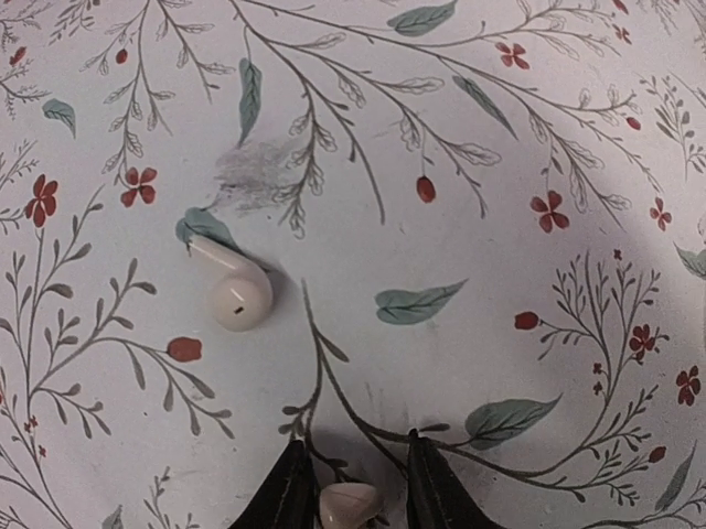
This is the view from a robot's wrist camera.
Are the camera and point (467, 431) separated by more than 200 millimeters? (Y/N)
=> N
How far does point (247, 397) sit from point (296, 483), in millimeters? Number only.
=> 30
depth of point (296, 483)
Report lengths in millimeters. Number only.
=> 76
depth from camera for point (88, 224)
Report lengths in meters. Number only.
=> 0.104
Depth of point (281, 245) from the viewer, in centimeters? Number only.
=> 10.5
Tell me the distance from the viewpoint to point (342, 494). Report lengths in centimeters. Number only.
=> 9.0
